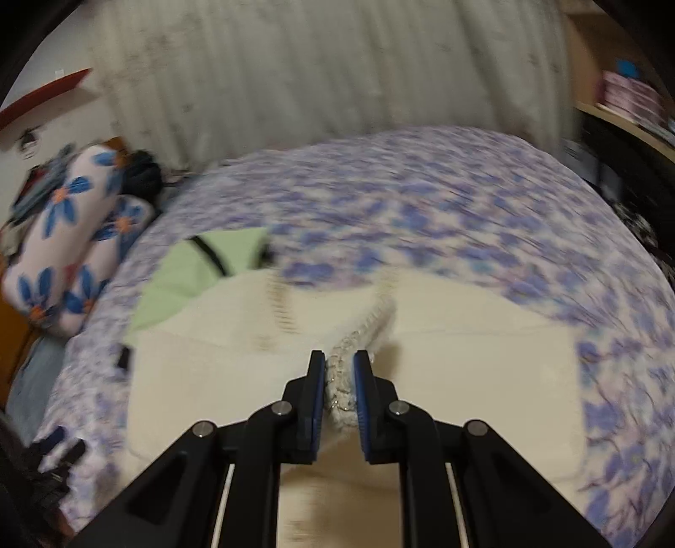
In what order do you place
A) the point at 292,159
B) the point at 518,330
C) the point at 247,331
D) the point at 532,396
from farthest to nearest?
the point at 292,159 > the point at 247,331 > the point at 518,330 > the point at 532,396

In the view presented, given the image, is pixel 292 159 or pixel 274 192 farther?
pixel 292 159

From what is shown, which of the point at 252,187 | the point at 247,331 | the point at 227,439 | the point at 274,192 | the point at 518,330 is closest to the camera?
the point at 227,439

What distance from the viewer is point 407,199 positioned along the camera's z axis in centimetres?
50.4

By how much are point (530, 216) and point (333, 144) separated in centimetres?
80.4

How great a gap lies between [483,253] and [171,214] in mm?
993

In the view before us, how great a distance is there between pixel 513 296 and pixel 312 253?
0.328m

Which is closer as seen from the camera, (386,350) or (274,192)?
(386,350)

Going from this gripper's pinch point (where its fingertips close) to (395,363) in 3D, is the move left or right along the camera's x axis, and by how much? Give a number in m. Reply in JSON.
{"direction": "right", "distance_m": 0.060}

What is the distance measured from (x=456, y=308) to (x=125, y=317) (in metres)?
0.669

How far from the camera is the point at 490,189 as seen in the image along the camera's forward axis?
48.1cm

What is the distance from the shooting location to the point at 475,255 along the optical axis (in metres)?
0.362

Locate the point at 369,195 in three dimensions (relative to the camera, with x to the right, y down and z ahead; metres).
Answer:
(0.067, -0.208, 0.539)

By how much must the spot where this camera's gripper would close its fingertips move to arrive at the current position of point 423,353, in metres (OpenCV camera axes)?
(0.092, 0.033, 0.139)

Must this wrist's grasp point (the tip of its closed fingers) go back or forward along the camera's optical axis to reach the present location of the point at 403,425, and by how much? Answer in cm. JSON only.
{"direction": "back", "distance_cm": 6.2}

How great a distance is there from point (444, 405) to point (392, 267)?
0.717ft

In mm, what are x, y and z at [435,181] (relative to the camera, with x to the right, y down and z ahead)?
(226, -253, 537)

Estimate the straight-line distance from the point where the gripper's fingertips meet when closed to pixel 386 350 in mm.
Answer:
162

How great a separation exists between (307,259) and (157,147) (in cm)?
126.7

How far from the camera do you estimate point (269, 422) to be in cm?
6.7

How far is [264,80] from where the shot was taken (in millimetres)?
870

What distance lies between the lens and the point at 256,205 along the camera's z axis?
2.072ft

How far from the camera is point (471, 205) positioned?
1.496 ft

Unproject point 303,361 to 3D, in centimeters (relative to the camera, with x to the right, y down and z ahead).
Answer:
(-3.5, 7.1, 24.9)

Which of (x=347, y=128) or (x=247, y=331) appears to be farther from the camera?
(x=347, y=128)

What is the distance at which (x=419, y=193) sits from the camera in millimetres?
513

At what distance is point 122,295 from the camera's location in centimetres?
51.8
